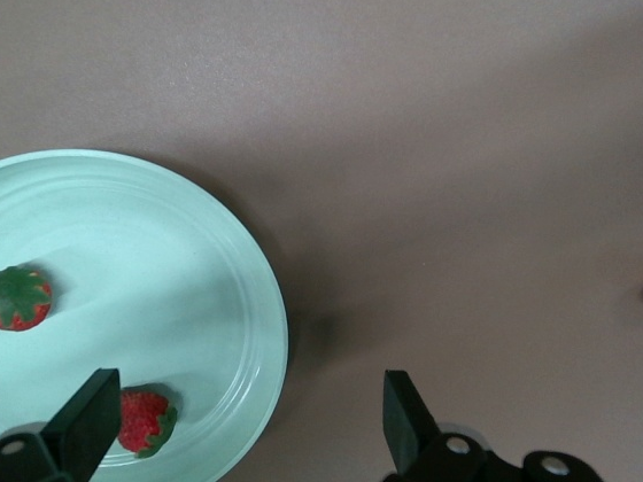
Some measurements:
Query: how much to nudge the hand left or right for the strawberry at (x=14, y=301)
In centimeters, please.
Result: 11.5 centimeters left
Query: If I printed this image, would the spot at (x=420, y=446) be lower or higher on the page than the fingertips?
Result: lower
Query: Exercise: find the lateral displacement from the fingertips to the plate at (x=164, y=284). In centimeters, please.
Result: 5.1 centimeters left
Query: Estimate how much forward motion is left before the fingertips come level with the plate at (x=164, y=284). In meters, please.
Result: 0.069 meters
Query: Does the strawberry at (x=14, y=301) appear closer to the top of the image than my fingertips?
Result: yes
